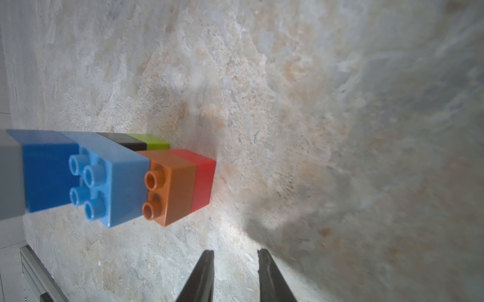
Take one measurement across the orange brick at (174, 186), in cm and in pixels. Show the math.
Real size ≈ 2.5 cm
Edges: (148, 189), (194, 185)
Apparent size = √((194 − 148)² + (189 − 185)²) = 46 px
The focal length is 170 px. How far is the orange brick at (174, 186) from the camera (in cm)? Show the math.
Distance = focal length × real size ÷ apparent size = 170 × 2.5 ÷ 46 = 9.2 cm
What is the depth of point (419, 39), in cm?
6.6
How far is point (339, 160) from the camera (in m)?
0.083
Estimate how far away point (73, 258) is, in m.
0.284
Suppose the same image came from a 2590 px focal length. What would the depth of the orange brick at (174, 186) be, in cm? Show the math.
Distance = focal length × real size ÷ apparent size = 2590 × 2.5 ÷ 46 = 140.8 cm
